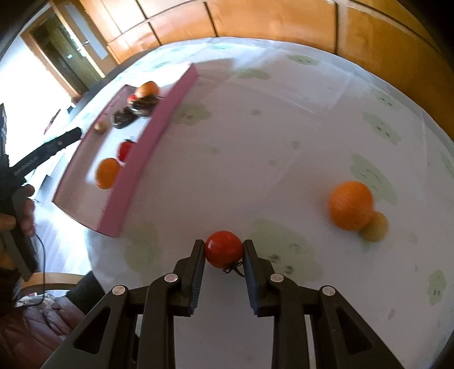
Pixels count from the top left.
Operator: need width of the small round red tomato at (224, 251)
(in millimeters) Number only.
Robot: 25
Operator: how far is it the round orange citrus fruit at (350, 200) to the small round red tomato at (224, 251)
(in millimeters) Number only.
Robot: 96
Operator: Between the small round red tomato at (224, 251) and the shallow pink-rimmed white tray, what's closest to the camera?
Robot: small round red tomato
